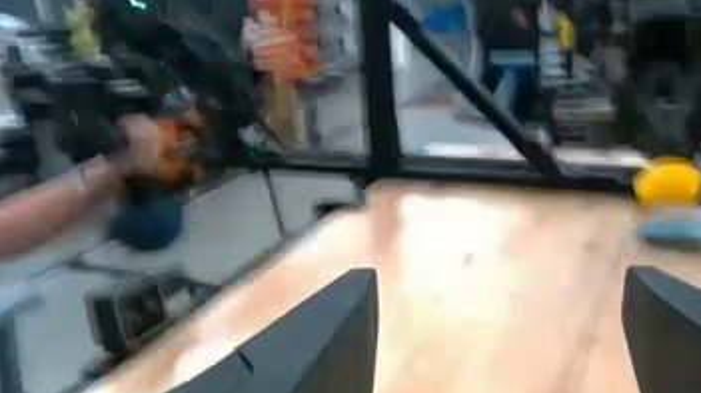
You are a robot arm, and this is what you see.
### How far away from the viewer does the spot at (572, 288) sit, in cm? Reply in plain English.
Measured from the camera, the spot at (572, 288) is 52.3 cm away.

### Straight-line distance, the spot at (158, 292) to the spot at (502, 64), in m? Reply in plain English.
In the real scene, the spot at (158, 292) and the spot at (502, 64) are separated by 2.228 m, point to point.

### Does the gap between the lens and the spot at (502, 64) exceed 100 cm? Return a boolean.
True

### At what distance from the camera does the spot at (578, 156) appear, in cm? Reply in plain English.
The spot at (578, 156) sits 79.5 cm from the camera.

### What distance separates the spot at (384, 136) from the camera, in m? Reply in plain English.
The estimated depth of the spot at (384, 136) from the camera is 0.856 m.

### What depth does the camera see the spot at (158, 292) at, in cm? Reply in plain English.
The spot at (158, 292) has a depth from the camera of 51.1 cm.

